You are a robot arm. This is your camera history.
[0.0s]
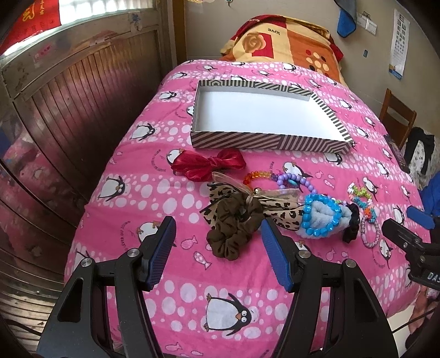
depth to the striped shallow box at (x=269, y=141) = 26.8 cm
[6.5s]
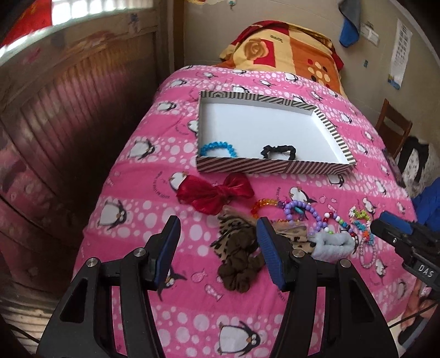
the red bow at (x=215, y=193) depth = 22.9 cm
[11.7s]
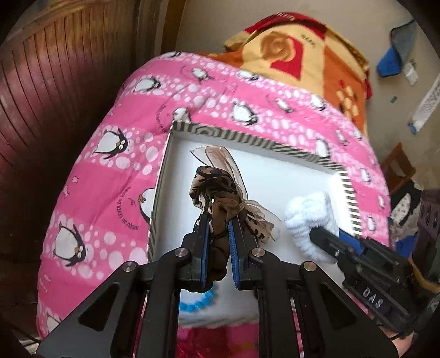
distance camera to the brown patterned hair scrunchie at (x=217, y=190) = 12.8 cm
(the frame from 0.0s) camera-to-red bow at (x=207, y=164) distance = 23.9 cm
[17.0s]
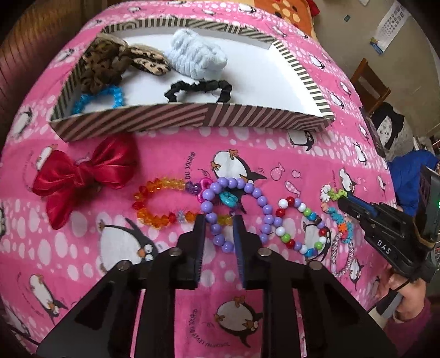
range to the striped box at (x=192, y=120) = 14.7 cm
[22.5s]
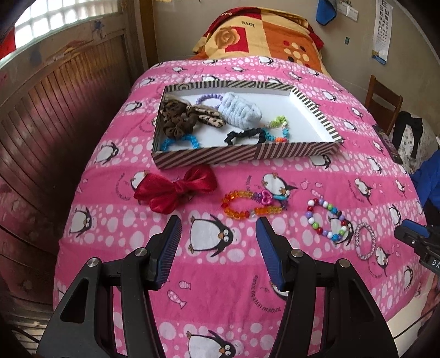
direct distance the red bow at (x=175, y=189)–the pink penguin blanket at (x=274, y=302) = 17.9 cm
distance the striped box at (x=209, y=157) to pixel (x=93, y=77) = 46.0 cm
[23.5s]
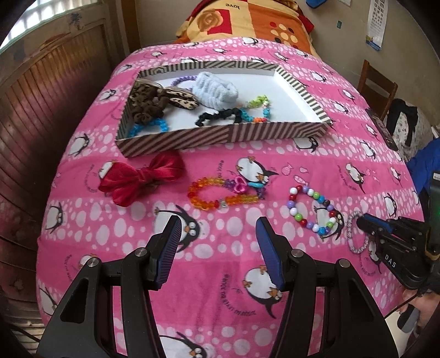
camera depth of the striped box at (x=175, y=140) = 20.4 cm
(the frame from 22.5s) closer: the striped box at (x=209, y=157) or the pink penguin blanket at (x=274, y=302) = The pink penguin blanket
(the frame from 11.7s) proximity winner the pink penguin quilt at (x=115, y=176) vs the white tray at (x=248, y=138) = The pink penguin quilt
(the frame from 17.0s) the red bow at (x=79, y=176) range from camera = 9.9 cm
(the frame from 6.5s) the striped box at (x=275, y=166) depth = 26.4 cm
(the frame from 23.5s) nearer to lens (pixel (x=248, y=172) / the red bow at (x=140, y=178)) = The red bow at (x=140, y=178)
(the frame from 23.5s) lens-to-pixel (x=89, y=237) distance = 15.4 cm
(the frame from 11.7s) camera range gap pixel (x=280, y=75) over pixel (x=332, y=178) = 5.8 cm
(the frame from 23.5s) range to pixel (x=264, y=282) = 14.6 cm
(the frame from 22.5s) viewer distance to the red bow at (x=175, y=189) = 20.4 cm
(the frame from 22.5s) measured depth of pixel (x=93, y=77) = 33.2 cm
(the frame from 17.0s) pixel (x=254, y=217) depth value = 14.8 cm
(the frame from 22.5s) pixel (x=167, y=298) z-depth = 14.6 cm
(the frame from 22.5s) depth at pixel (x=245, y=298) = 15.0 cm
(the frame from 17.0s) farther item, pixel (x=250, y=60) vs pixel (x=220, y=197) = Pixel (x=250, y=60)
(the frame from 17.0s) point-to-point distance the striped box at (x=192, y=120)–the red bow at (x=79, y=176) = 10.8 cm
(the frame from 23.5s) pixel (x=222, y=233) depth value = 17.2 cm
